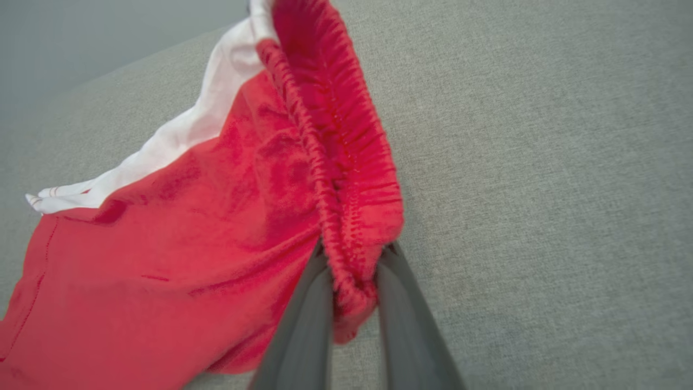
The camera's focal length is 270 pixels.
camera range gap the spot at (546, 17) over the spot at (180, 293) (m):
0.036
camera range gap the spot at (635, 83) over the spot at (468, 298) (m):
0.021
camera range gap the spot at (468, 114) over the spot at (213, 352) (m):
0.028
the spot at (95, 181) depth estimate (m):
0.197
point-to-point distance the spot at (213, 352)–the spot at (468, 114) (m):
0.204
direct distance the spot at (180, 293)–the spot at (635, 83) (m):
0.300
